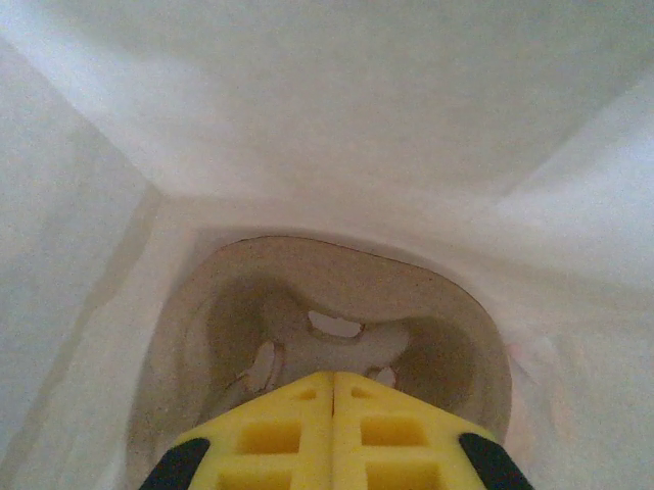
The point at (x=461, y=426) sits 2.6 inches from the camera.
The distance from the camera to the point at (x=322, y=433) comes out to 2.6 inches.
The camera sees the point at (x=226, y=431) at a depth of 2.6 inches.
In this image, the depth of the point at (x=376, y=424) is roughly 2.8 inches.
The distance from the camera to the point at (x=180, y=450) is 2.4 inches.
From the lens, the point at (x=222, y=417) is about 2.8 inches away.
